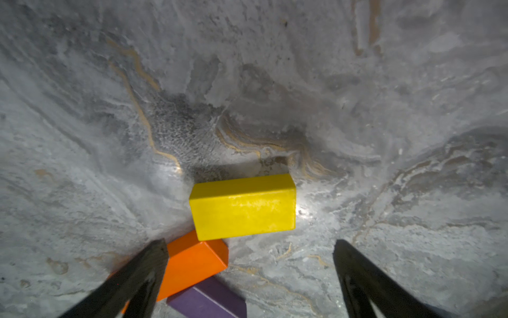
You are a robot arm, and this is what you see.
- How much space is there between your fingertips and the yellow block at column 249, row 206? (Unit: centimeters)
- 2.2 centimeters
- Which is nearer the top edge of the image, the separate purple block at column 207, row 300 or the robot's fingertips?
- the robot's fingertips
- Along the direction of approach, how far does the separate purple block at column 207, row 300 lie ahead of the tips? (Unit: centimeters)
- 0.7 centimeters
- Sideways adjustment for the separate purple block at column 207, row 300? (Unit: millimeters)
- 31 millimeters left
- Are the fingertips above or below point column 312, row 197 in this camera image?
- below
